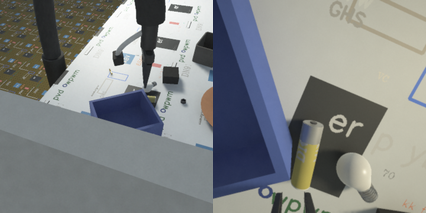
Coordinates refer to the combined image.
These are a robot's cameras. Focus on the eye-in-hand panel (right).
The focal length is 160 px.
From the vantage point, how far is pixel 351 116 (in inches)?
7.04

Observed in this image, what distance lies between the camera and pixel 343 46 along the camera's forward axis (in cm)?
16.3

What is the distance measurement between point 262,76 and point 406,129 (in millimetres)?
160

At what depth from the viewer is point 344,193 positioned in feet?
0.65

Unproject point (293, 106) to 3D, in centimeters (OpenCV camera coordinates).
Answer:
(-2.8, 0.0, 16.8)

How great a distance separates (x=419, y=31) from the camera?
171 millimetres

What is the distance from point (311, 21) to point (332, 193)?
18.8 centimetres

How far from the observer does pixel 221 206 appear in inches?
7.08

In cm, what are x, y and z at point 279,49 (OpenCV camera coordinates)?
(-3.9, -5.6, 15.5)

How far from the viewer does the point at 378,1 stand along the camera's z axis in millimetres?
160

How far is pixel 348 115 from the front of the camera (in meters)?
0.18

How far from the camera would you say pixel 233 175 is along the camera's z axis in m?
0.11

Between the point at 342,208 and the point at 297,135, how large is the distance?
10.7cm

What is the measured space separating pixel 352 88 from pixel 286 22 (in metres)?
0.09
